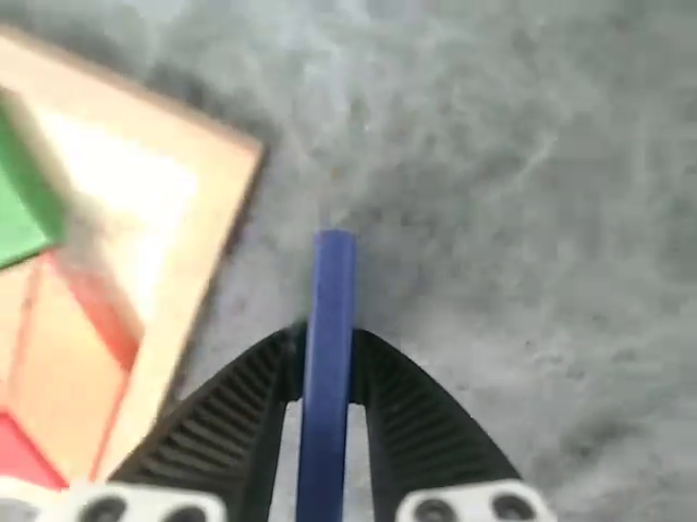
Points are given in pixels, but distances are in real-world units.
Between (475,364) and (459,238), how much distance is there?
0.121 ft

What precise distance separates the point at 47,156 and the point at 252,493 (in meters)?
0.08

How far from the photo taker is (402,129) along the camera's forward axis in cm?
10.8

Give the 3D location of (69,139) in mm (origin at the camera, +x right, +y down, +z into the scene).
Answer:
(-60, -25, 109)

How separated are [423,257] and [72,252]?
0.268ft

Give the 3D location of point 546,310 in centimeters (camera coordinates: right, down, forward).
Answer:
(5.1, 1.4, 12.5)

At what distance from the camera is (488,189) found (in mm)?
113

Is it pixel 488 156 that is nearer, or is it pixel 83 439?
pixel 488 156

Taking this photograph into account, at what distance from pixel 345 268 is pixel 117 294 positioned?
5.7 cm

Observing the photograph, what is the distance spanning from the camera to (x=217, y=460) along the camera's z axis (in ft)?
0.27

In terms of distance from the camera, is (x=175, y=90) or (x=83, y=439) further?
(x=83, y=439)

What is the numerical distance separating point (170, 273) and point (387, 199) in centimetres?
5.3

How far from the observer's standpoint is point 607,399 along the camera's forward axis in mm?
134

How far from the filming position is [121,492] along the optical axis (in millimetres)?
73

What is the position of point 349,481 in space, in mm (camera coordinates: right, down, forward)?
(2, 69, 150)

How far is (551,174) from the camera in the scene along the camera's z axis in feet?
0.36

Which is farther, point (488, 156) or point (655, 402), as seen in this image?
point (655, 402)

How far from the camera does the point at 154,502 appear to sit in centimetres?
7.2

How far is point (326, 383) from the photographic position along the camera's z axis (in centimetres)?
10.8

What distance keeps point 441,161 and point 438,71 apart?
0.062ft

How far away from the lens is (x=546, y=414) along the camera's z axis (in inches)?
5.41
